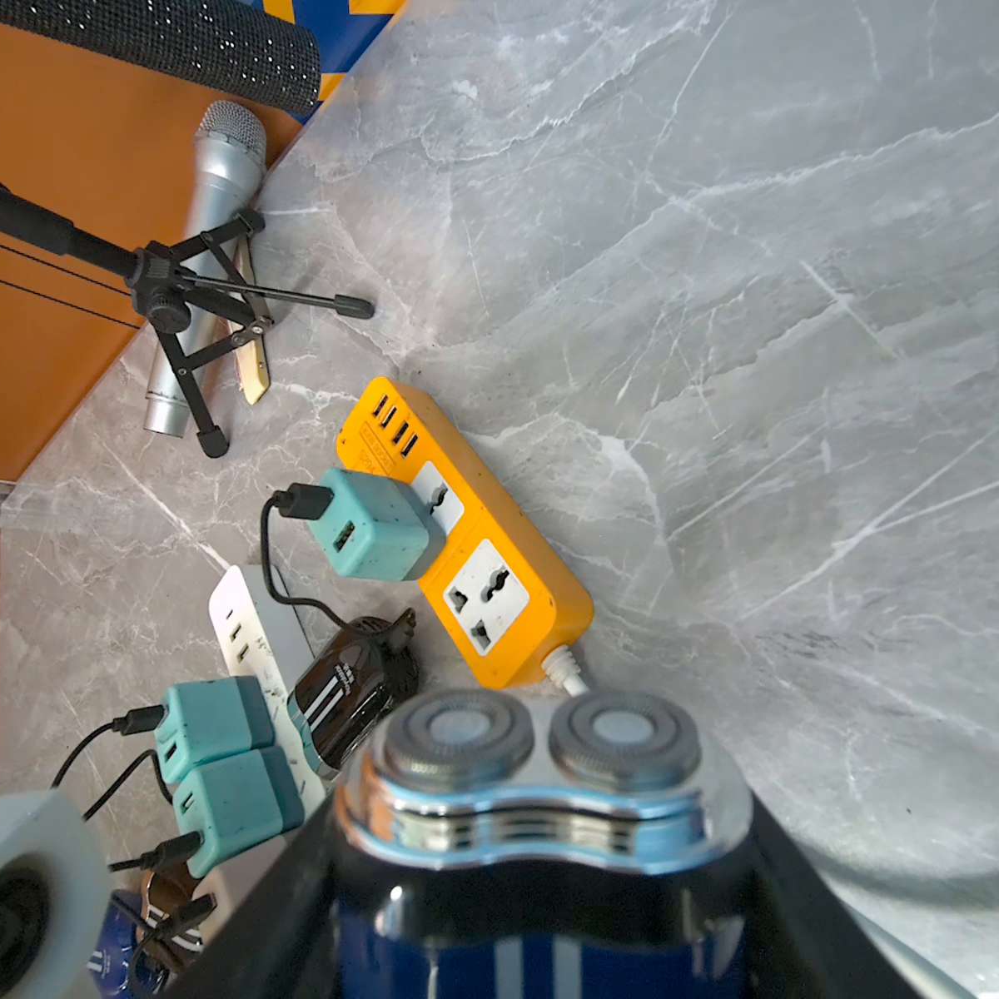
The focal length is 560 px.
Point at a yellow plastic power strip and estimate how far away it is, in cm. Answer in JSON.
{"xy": [512, 605], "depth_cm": 22.7}
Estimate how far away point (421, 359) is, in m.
0.320
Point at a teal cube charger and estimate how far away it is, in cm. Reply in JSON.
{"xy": [218, 716], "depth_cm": 28.7}
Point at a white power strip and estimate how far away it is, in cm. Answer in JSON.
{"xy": [256, 626], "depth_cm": 32.6}
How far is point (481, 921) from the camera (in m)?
0.062
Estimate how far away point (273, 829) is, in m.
0.268
